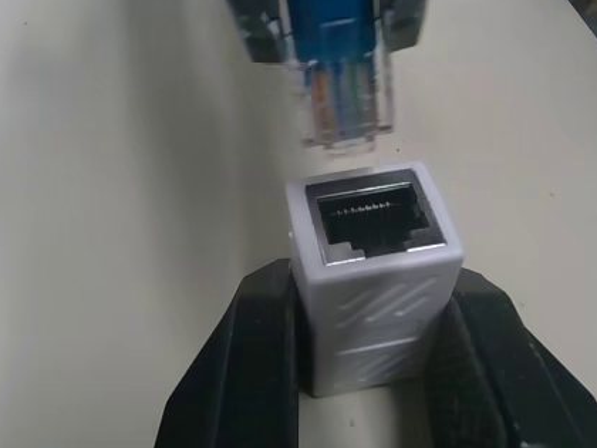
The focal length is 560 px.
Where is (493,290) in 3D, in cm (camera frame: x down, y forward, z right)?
(1.0, 7.9, 2.8)

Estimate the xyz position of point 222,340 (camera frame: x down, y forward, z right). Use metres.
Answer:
(0.015, 0.072, -0.010)

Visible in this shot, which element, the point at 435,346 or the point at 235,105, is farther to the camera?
the point at 235,105

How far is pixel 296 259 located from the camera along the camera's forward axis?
78 mm

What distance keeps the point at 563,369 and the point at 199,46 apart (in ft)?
0.407

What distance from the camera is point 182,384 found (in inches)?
2.64

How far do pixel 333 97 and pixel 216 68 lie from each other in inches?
3.22

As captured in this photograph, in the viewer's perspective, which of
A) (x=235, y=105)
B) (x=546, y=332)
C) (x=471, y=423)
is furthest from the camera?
(x=235, y=105)

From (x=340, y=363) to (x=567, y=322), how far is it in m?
0.046

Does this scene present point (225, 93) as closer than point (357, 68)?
No

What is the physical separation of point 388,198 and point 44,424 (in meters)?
0.067

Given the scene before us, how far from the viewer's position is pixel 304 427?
3.51 inches

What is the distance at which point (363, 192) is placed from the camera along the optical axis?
78mm

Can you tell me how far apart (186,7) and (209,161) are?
64 millimetres

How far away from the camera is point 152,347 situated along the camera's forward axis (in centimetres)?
9.9

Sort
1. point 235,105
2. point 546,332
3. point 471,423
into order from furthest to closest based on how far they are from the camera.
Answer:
1. point 235,105
2. point 546,332
3. point 471,423

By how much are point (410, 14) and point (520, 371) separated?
4.5 centimetres

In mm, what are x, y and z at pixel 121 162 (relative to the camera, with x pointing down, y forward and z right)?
(-14, 126, -40)

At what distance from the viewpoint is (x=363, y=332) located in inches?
3.12

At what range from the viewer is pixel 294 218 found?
7.6 centimetres

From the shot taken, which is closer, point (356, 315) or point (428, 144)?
point (356, 315)

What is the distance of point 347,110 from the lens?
7.4 cm

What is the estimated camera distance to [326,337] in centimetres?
7.9
